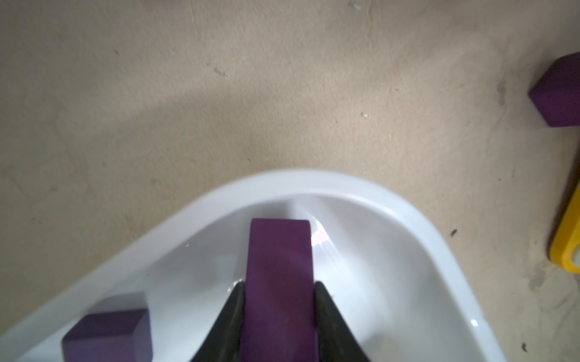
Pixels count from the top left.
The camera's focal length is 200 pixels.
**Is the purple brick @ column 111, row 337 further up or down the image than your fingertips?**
Down

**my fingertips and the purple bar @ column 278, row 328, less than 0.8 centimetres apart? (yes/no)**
No

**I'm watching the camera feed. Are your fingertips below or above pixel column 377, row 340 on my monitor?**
Above

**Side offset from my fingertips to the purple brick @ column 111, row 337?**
7.7 centimetres left

